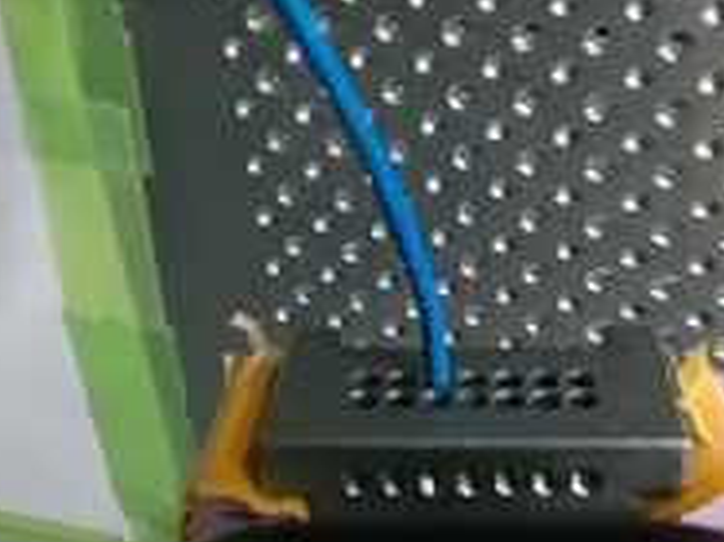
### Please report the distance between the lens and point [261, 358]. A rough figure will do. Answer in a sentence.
Point [261, 358] sits 0.14 metres from the camera.

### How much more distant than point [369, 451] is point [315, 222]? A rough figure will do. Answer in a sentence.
With point [369, 451] set to zero depth, point [315, 222] sits at 0.26 metres.

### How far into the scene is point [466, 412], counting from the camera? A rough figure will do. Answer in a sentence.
Seen from the camera, point [466, 412] lies at a depth of 0.12 metres.

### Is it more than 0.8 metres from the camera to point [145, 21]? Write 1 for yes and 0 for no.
0

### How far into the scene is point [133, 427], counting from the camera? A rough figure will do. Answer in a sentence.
The distance from the camera to point [133, 427] is 0.48 metres.

